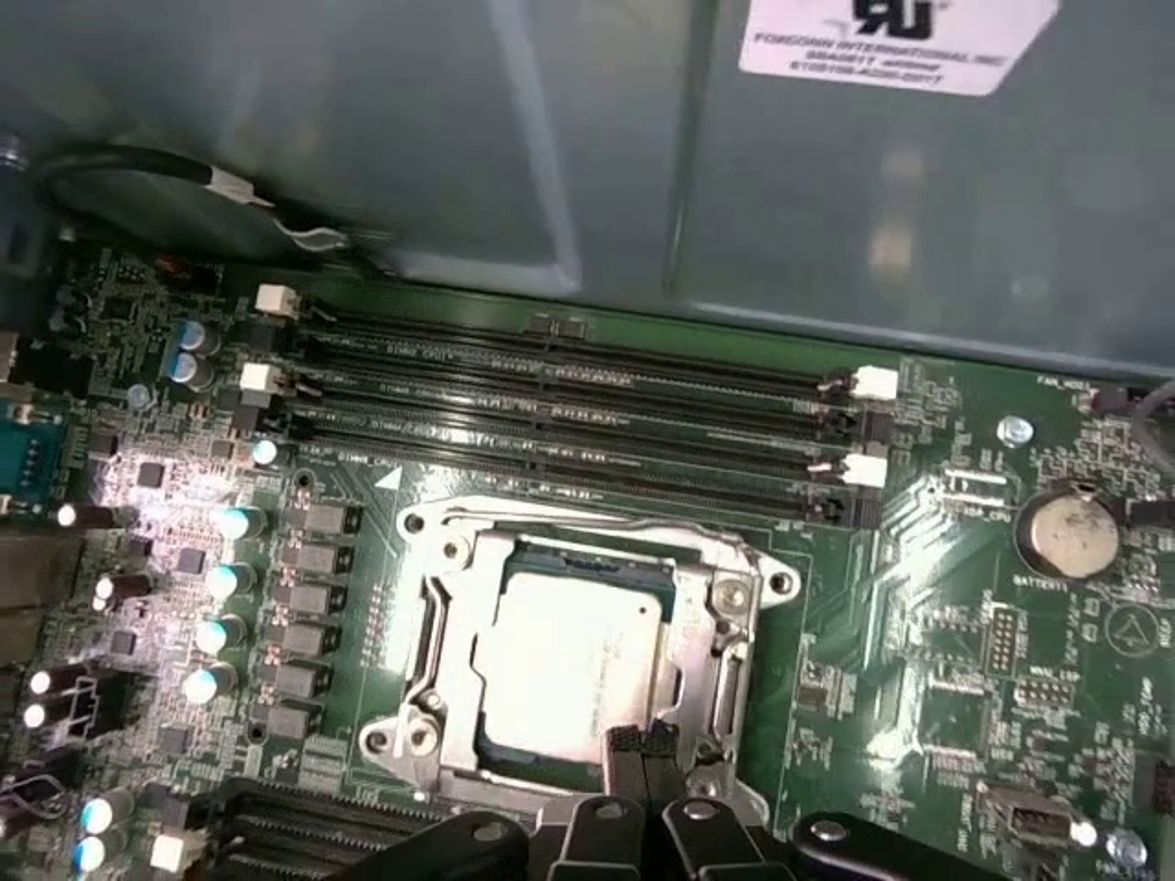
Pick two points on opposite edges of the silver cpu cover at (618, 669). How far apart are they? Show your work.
True size ~ 8.2 cm
Endpoints: (416, 636), (746, 690)
Size in the image = sqrt((746 - 416)**2 + (690 - 636)**2) = 334 px
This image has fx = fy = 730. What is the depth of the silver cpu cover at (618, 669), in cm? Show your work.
Depth = focal length * true size / size in the image = 730 * 8.2 / 334 = 17.9 cm
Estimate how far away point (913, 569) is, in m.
0.179
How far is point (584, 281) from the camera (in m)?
0.178
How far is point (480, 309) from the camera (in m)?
0.194
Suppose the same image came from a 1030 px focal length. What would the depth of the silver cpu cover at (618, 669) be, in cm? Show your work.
Depth = focal length * true size / size in the image = 1030 * 8.2 / 334 = 25.3 cm
